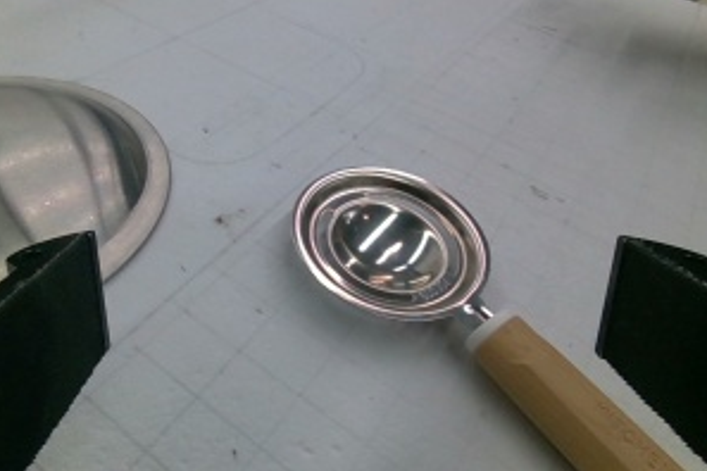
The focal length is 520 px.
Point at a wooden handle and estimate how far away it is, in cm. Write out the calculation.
Location: (632, 469)
Endpoints: (564, 456), (613, 404)
Apparent span = sqrt((613 - 564)**2 + (456 - 404)**2) = 71 px
True span ~ 2.0 cm
Depth = focal length * true span / apparent span = 520 * 2.0 / 71 = 14.6 cm
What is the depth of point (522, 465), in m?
0.149
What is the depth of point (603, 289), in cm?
20.5
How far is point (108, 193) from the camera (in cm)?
20.2
